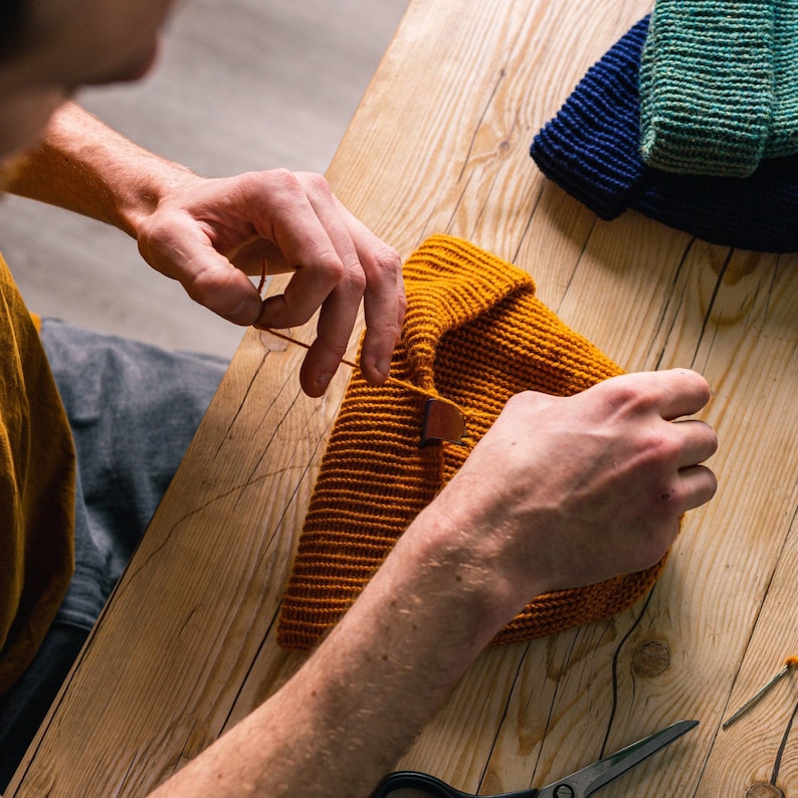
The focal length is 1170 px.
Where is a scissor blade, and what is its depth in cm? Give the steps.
Position in the image: (619, 761)
Edges: (541, 797), (695, 721)
Span in the image = sqrt((695 - 541)**2 + (797 - 721)**2) = 172 px
Physical span ~ 8.5 cm
Distance from the camera = focal length * physical span / span in the image = 1170 * 8.5 / 172 = 57.8 cm
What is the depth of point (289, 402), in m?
0.646
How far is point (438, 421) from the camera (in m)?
0.602
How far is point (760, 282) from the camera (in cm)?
65.9
